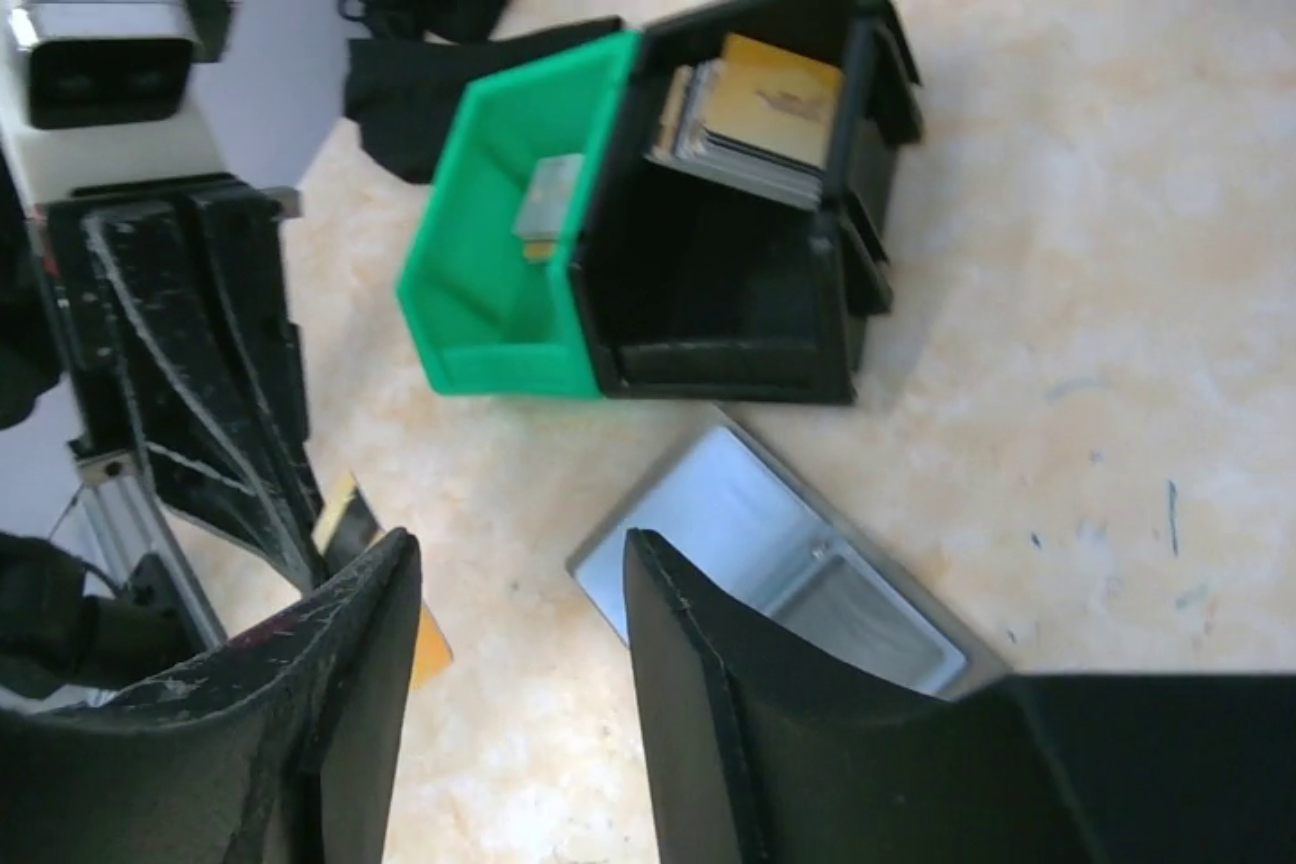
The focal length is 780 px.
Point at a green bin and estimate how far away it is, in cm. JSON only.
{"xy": [490, 310], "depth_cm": 46.7}
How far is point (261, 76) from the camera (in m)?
0.732
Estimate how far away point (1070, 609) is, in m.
0.255
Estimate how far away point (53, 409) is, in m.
0.755
